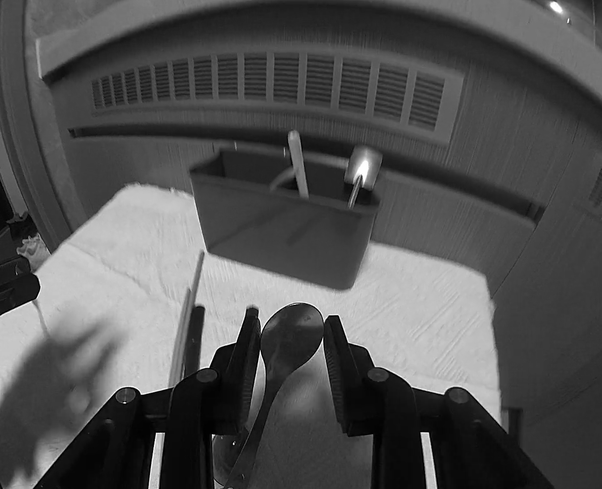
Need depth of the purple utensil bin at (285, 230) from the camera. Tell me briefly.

Maybe 0.256 m.

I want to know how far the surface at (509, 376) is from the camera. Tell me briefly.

0.416 m.

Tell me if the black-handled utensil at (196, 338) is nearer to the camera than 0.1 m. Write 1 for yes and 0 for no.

0

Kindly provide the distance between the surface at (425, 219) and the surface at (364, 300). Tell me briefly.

About 0.127 m apart.

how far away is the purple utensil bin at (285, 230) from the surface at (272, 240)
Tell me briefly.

The distance is about 0.020 m.

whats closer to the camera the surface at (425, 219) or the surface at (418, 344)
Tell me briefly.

The surface at (418, 344) is closer to the camera.

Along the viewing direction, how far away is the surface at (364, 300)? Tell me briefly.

It's 0.276 m away.

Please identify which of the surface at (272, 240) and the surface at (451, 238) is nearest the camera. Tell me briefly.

The surface at (272, 240).

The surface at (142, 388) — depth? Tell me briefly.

Around 0.181 m.

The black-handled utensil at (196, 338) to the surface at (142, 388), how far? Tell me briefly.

About 0.070 m apart.

